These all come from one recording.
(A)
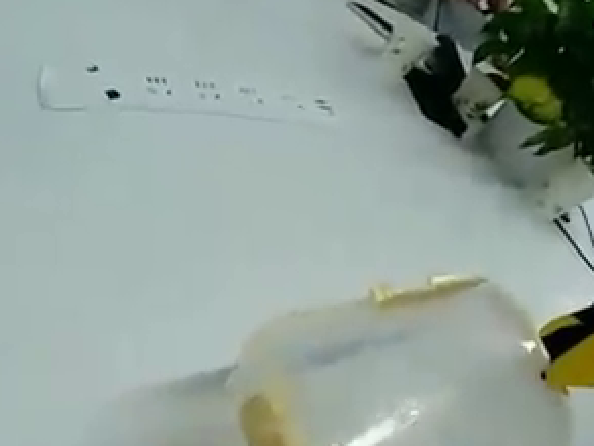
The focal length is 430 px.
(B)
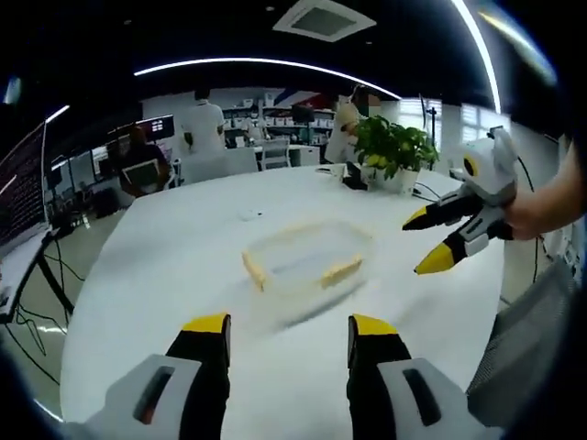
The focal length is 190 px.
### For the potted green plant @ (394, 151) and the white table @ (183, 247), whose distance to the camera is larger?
The potted green plant.

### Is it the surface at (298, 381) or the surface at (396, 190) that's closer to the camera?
The surface at (298, 381).

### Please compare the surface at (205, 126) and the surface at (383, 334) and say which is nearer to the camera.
The surface at (383, 334).

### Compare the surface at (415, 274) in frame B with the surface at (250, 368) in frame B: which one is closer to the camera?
The surface at (250, 368) in frame B.

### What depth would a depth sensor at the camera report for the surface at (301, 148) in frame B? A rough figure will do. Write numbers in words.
Three hundred fifteen centimetres.

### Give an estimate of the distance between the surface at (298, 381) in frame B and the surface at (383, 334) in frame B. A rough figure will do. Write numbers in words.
Fourteen centimetres.

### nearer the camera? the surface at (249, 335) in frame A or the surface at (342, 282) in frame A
The surface at (249, 335) in frame A.

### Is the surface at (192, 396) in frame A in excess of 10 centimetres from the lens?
Yes.

